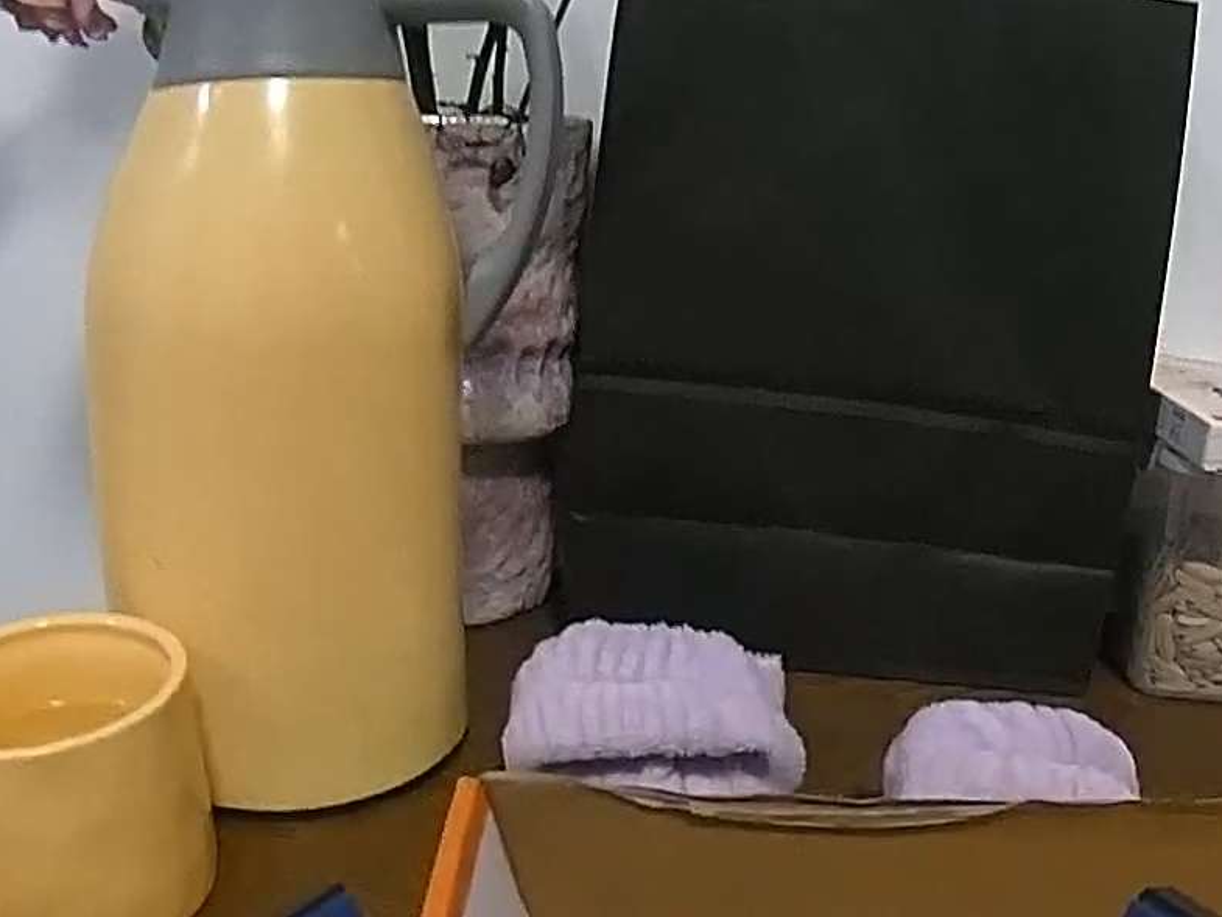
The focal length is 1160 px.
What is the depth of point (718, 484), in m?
0.518
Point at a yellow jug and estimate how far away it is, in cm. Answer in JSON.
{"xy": [280, 316], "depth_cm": 33.1}
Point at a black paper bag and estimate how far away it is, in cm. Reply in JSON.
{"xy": [886, 198], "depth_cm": 47.0}
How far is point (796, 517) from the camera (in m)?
0.521
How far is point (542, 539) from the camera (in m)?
0.556
